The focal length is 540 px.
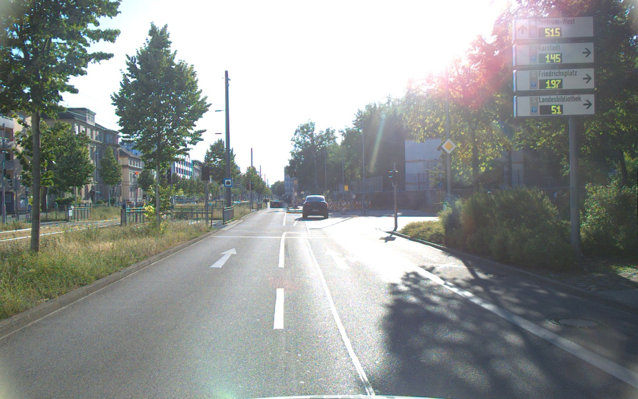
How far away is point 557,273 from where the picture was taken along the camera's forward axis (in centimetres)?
1071

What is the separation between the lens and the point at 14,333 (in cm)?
596

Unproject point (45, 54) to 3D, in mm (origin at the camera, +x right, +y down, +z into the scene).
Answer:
(-4951, -2408, 9540)

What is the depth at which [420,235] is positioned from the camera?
20608 mm

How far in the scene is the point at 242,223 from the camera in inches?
1289

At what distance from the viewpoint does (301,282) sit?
995 centimetres

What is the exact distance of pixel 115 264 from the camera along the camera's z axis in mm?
10959

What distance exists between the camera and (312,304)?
26.0 ft

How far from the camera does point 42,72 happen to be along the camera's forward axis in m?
9.72

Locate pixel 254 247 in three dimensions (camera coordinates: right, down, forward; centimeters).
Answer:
(-223, 157, 1719)

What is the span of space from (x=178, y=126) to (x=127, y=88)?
7.21 feet

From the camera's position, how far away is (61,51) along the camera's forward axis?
1080cm

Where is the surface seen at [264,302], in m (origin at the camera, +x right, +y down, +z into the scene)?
(-0.89, 1.52, 8.06)

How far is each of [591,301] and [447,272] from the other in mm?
3698

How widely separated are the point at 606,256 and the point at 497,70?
29.3 feet

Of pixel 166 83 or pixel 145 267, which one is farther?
pixel 166 83

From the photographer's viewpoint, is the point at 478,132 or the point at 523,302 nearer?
the point at 523,302

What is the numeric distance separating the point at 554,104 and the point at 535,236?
2.95 metres

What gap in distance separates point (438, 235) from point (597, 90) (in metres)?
7.14

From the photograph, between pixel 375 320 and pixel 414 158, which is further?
pixel 414 158

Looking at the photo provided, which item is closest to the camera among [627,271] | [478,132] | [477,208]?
[627,271]

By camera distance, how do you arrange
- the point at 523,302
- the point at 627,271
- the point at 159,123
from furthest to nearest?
the point at 159,123
the point at 627,271
the point at 523,302

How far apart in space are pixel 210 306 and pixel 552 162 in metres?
46.9
